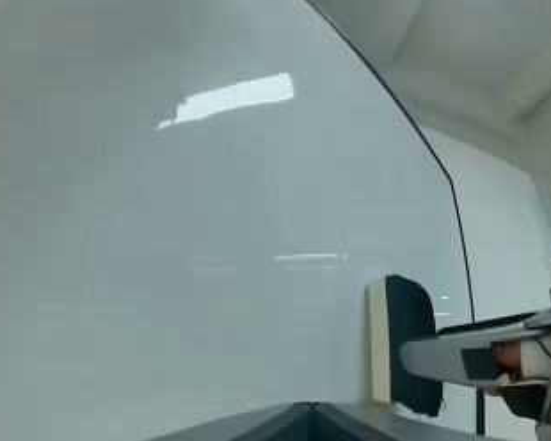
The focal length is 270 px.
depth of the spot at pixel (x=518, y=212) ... 1353 mm
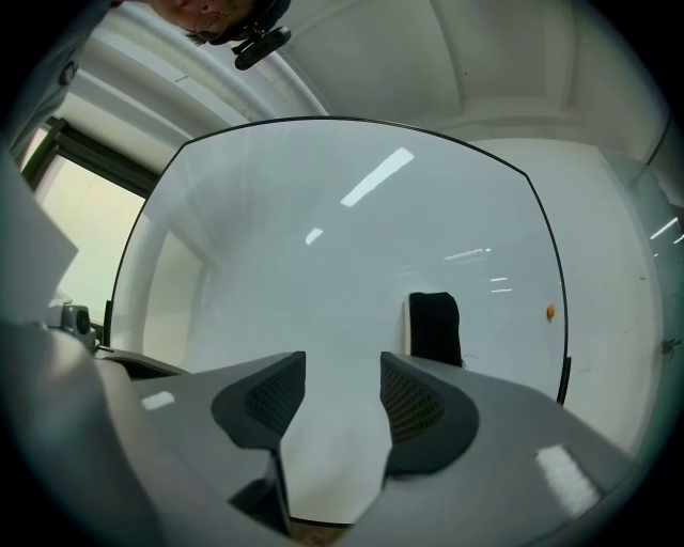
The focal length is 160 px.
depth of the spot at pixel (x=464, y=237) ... 250 mm
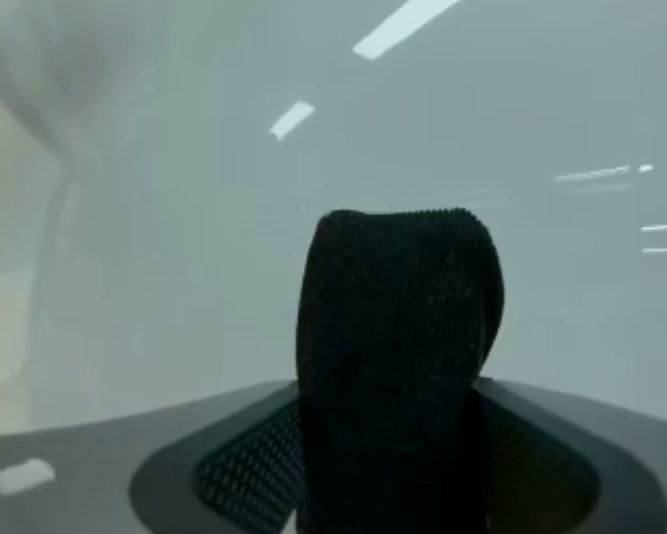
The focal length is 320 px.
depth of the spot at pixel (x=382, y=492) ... 94 mm
